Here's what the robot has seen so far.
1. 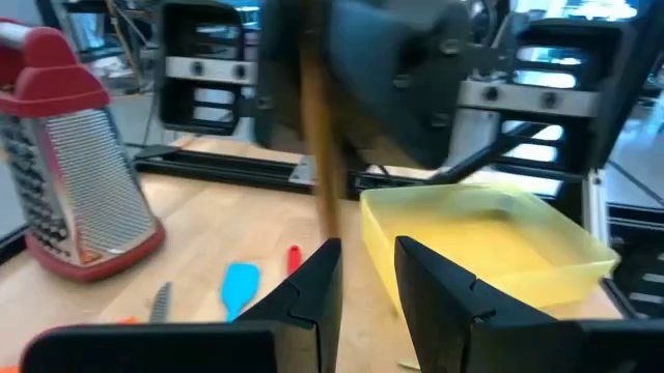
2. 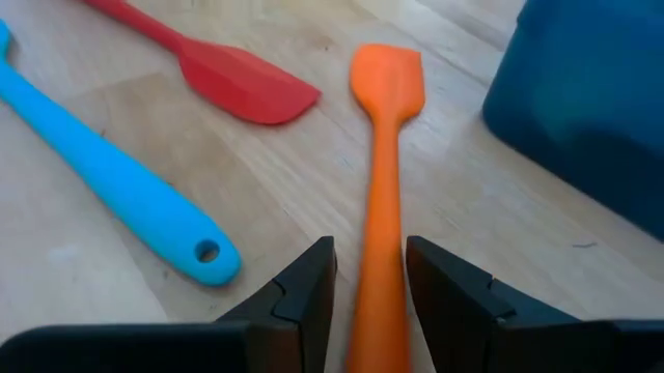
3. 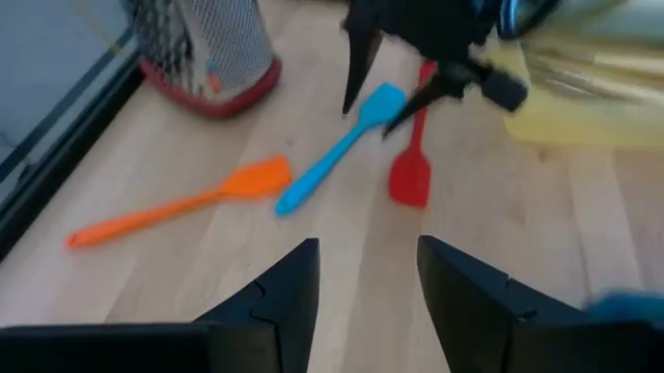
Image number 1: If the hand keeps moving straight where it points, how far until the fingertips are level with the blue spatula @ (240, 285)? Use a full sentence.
The forward offset of the blue spatula @ (240, 285) from the gripper's fingertips along the tool axis is 22.7 cm.

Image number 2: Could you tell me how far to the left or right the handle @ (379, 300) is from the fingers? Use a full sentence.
The side-to-side move that centers the gripper on the handle @ (379, 300) is 0.3 cm right.

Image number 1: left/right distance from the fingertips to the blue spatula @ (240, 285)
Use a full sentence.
The horizontal offset in the image from the tool tip to the blue spatula @ (240, 285) is 11.9 cm left.

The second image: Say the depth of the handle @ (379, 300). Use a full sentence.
Relative to the camera, the handle @ (379, 300) sits at a depth of 10.0 cm.

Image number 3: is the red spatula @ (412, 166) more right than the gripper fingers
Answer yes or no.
Yes

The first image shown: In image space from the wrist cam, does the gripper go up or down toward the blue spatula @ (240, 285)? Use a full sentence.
In the gripper's camera frame, the direction toward the blue spatula @ (240, 285) is down.

